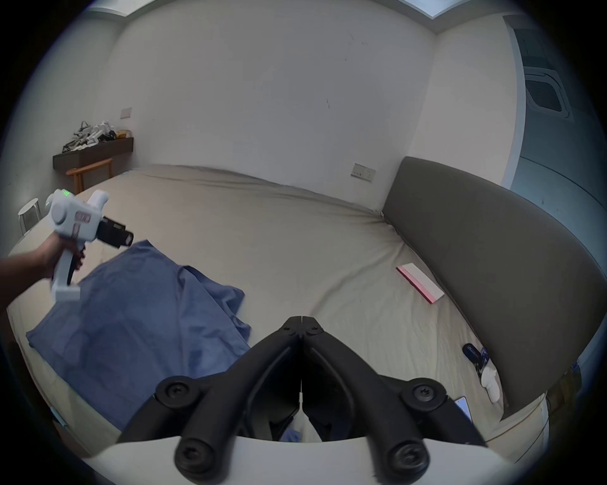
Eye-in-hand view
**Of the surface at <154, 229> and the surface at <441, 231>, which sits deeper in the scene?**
The surface at <441, 231>.

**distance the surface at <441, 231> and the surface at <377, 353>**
About 68.6 centimetres.

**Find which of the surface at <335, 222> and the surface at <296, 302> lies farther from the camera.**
The surface at <335, 222>.

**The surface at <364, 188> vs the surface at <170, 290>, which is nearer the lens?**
The surface at <170, 290>.

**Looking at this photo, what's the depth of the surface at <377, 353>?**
About 32.3 centimetres.

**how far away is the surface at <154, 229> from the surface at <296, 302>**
About 50.9 centimetres.

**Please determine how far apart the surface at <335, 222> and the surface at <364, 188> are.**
About 57.4 centimetres.

